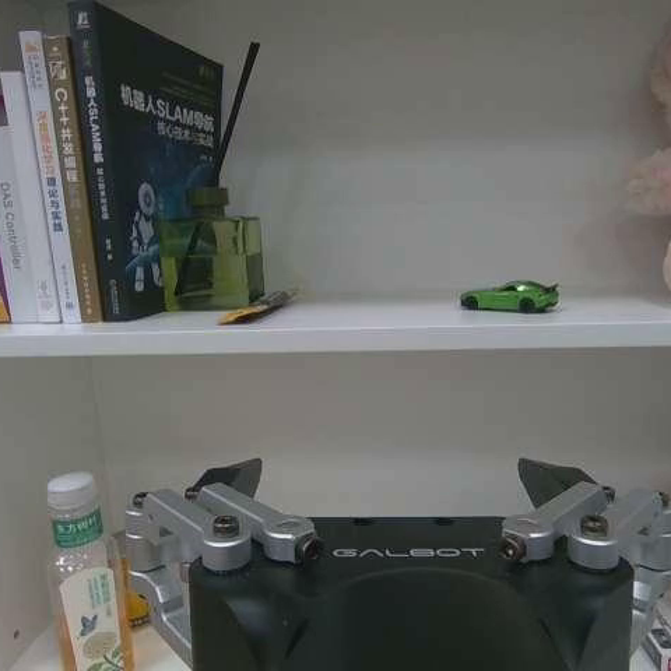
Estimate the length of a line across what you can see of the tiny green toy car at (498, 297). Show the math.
Real size ≈ 8.1 cm
Opposite edges: (460, 297), (559, 297)
Size in pixels = 559 − 460 = 99 px
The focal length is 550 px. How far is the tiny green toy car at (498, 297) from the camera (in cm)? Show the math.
Distance = focal length × real size ÷ size in pixels = 550 × 8.1 ÷ 99 = 45.0 cm
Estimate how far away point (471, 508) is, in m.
0.691
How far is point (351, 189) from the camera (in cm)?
62.3
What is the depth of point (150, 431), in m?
0.705
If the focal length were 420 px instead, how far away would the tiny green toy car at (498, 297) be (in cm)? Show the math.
Distance = focal length × real size ÷ size in pixels = 420 × 8.1 ÷ 99 = 34.4 cm
